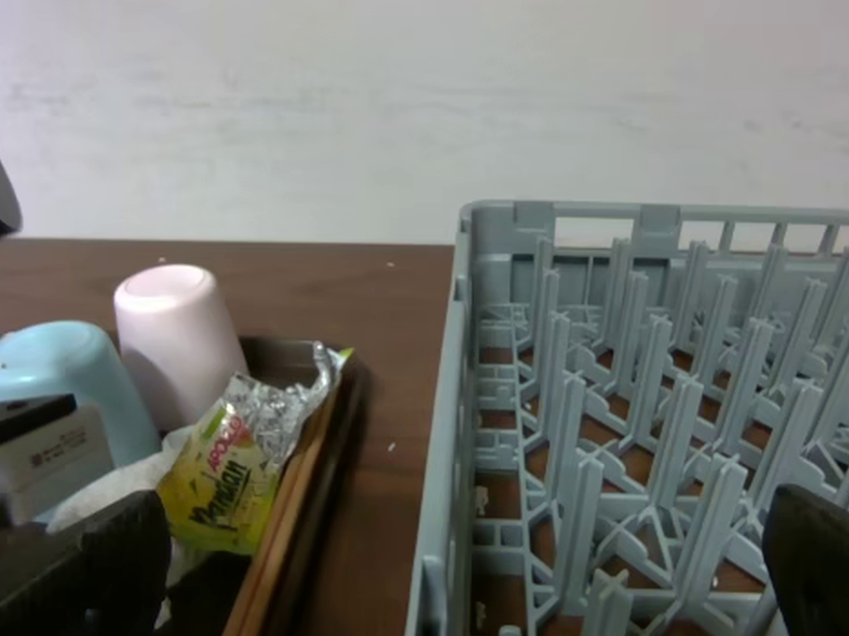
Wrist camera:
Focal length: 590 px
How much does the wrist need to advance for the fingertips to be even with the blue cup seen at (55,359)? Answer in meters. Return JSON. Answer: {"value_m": 0.172}
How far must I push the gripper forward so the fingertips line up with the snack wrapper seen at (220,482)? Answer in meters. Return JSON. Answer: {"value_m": 0.165}
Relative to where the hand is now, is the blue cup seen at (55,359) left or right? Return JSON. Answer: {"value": "left"}
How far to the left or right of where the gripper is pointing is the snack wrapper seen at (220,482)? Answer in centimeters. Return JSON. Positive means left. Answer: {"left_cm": 12.6}
